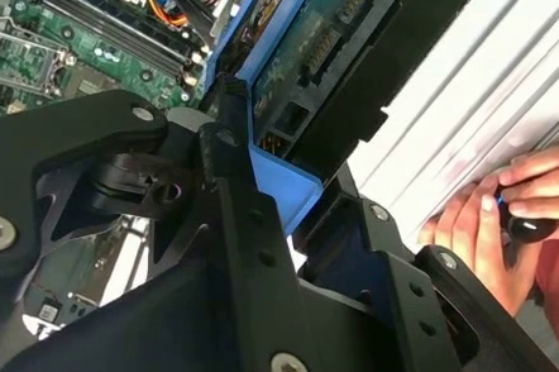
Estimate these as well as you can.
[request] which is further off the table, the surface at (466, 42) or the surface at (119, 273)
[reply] It's the surface at (119, 273).
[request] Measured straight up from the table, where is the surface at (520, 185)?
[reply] Its height is 37 millimeters.
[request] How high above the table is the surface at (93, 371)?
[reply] It's 394 millimeters up.
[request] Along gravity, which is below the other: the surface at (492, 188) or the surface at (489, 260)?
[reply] It's the surface at (492, 188).
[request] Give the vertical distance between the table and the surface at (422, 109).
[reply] Its height is 0 millimeters.
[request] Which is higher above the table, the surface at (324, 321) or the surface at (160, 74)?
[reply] The surface at (324, 321) is higher.
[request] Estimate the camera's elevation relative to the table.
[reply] The camera is at 433 millimeters.
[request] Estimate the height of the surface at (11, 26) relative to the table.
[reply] Its height is 19 millimeters.
